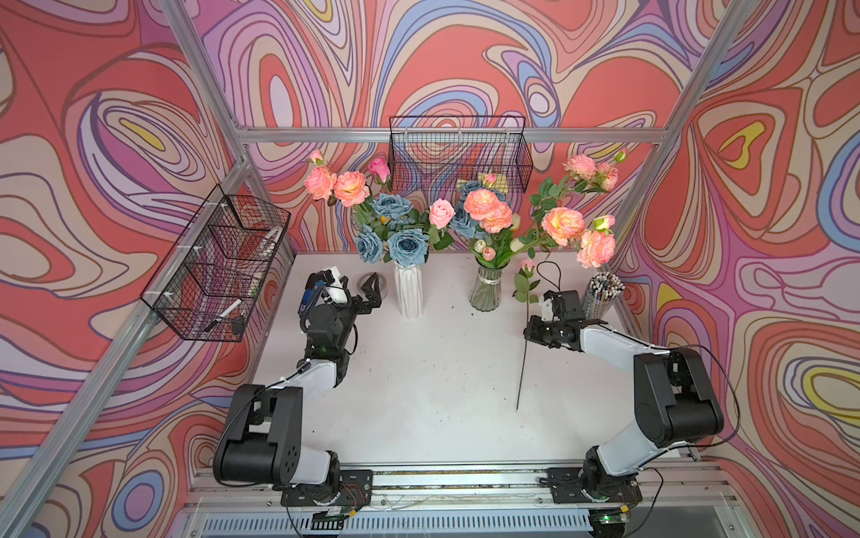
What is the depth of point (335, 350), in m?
0.70
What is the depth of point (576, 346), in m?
0.70
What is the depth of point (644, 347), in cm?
54.3
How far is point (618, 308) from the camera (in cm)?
109.7
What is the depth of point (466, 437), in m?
0.82
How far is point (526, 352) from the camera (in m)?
0.93
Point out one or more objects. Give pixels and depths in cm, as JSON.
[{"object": "clear glass vase", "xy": [485, 294], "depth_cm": 102.0}]
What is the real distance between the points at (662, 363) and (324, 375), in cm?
56.3
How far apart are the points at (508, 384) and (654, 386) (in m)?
0.47
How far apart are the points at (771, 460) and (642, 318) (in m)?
0.47
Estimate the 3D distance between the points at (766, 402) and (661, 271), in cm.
41.1
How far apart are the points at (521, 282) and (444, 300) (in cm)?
25.2
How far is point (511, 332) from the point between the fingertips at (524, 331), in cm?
5.9
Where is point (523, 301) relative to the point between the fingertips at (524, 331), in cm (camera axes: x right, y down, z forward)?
1.0, -8.6, 4.2
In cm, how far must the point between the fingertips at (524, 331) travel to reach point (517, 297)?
10.9
